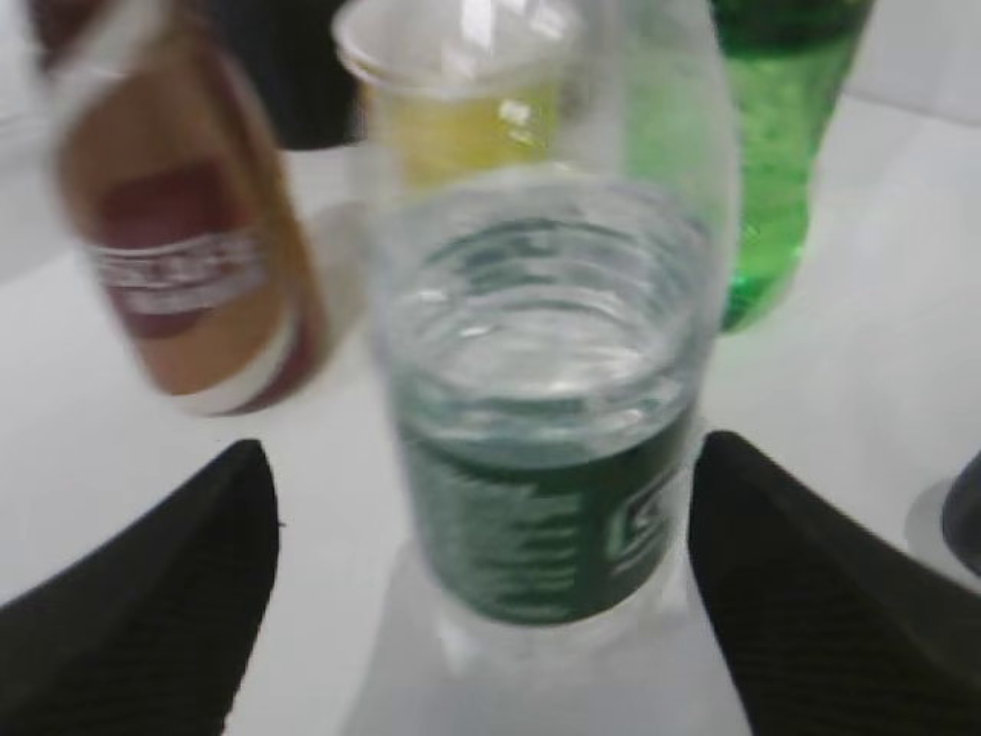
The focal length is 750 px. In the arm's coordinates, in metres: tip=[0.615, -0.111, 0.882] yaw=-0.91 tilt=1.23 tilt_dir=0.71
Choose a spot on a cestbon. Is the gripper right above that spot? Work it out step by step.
Cestbon: at (540, 414)
Where the gripper would land: (486, 497)
Error right in the image ~ 0.010 m
Error up in the image ~ -0.002 m
Image right, in the arm's axes = (cos(yaw), sin(yaw)) = (cos(-0.91), sin(-0.91)) = (0.614, -0.790)
Image up, in the arm's axes = (-sin(yaw), cos(yaw)) = (0.790, 0.614)
Move = error right * image right + error up * image up = 0.010 * (0.614, -0.790) + (-0.002) * (0.790, 0.614) = (0.005, -0.009) m
New position = tip + move = (0.615, -0.111) + (0.005, -0.009) = (0.620, -0.120) m
Length of the move = sqrt(0.005**2 + (-0.009)**2) = 0.010 m
Lined up (within 0.02 m)? 0.010 < 0.02, so yes
